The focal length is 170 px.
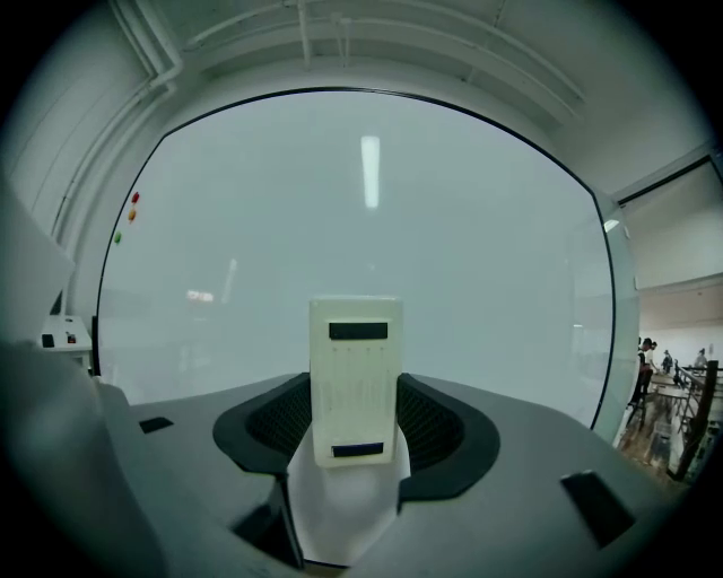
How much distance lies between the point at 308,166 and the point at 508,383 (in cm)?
30.8

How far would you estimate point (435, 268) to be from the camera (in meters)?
0.14

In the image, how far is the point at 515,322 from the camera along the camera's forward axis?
13.6 cm

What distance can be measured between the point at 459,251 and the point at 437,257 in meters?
0.03

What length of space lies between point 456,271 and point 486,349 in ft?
0.26

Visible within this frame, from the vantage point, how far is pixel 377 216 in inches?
5.80

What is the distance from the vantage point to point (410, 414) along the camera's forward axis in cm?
7.4

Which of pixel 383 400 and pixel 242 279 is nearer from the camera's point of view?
pixel 383 400

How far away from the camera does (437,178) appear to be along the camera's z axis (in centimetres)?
15.9

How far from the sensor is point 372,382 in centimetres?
8.4

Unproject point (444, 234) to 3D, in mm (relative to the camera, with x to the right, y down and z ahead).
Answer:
(79, -51, 147)

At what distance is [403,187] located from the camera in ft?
0.51

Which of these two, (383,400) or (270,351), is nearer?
(383,400)

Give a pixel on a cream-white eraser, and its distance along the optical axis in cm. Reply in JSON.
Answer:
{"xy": [356, 378], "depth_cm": 8.3}

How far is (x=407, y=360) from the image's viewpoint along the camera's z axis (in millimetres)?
129

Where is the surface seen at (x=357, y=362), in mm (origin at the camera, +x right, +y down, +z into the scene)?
(-2, 39, 85)

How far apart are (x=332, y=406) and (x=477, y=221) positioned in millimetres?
205
